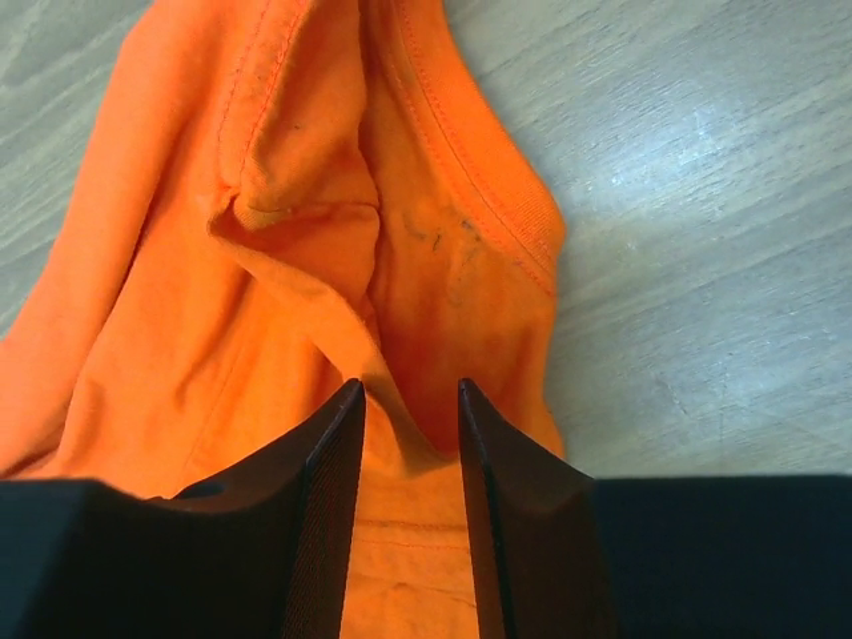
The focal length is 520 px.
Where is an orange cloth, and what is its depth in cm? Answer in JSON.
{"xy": [306, 212], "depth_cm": 14.8}
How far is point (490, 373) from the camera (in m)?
0.164
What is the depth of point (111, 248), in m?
0.176
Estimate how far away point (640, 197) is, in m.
0.154
